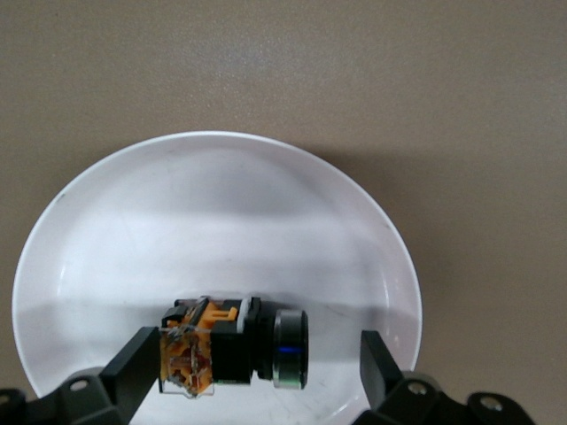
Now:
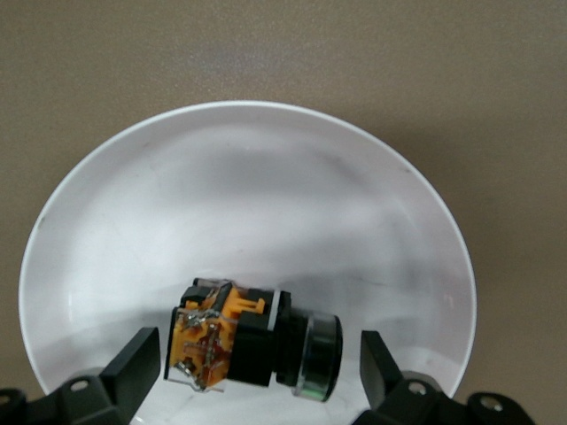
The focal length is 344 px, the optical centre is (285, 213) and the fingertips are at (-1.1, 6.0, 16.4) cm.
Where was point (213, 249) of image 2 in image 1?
[207, 254]
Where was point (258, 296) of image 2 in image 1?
[231, 305]
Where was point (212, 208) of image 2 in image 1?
[213, 218]
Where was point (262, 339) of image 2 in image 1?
[237, 338]
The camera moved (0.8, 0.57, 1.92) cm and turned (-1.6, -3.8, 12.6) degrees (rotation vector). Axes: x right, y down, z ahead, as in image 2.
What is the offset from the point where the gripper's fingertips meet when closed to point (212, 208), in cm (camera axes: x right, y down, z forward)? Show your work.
Same point in image 1: (213, 218)
Lens distortion: small
Corrected for the turn = (213, 218) rotated by (1.6, 3.8, -12.6) degrees = (238, 221)
Parallax in x = 238 - 212 = 26 px
Pixels from centre = 238 - 285 = -47 px
Depth = (focal length · move right - pixels from centre · move ahead) / parallax = (344 · 0.8 - (-47) · 1.92) / 26 = (275.2 - (-90.24)) / 26 = 365.44 / 26 = 14.1 cm
Right of the camera = (x - centre x) · depth / focal length = (212 - 285) · 14.1 / 344 = -3.0 cm
Down from the camera = (y - centre y) · depth / focal length = (208 - 213) · 14.1 / 344 = -0.2 cm
From the fingertips = (right, down, depth) - fingertips = (-3.0, -0.2, 14.1) - (-1.1, 6.0, 16.4) = (-1.9, -6.2, -2.3) cm
Would the fingertips close on that exact spot? no
